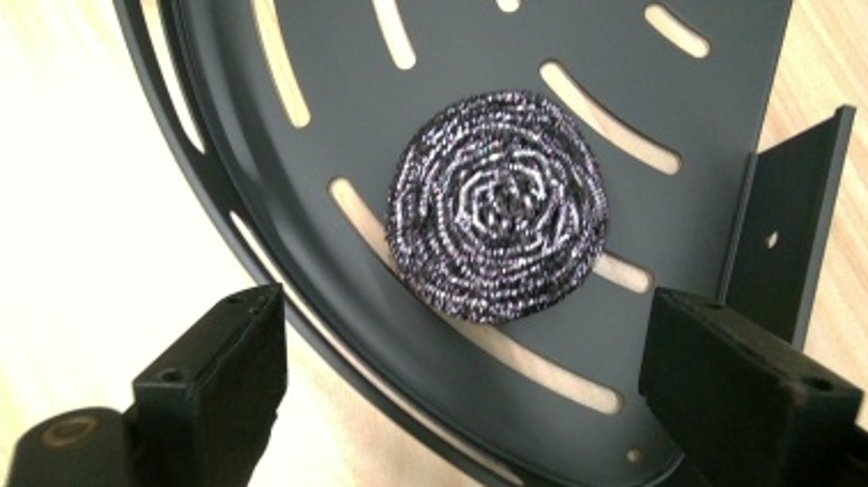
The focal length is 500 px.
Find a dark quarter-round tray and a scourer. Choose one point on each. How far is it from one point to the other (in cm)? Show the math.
Dark quarter-round tray: at (228, 138), depth: about 16.6 cm
Scourer: at (499, 205), depth: about 12.6 cm
Gap across the image: about 8.8 cm
Depth gap = 16.6 - 12.6 = 4.0 cm
Straight-line distance = sqrt(gap across the image^2 + depth gap^2) = sqrt(8.8^2 + 4.0^2) = 9.7 cm
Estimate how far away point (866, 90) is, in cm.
16.2
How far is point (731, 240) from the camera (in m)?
0.159
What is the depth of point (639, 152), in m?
0.163
